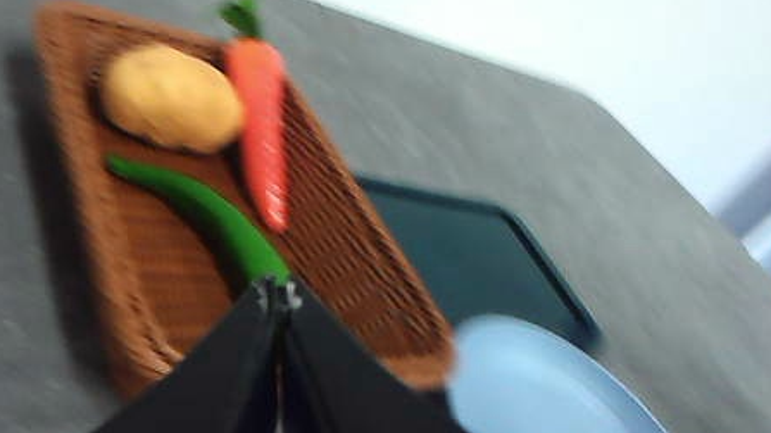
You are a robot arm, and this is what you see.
width of the potato near (173, 97), in centimeters? -> 6.1
How long is the potato near (173, 97) from one end to the other, in centimeters? -> 9.5
Judging from the image, how far is the carrot near (261, 125) from the pepper near (206, 218), in centimeters? -> 9.2
